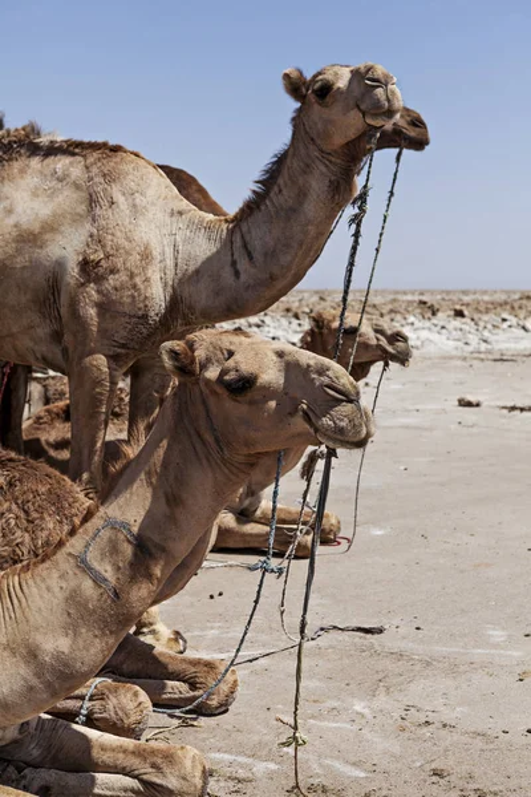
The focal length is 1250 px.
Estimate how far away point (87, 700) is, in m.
4.99
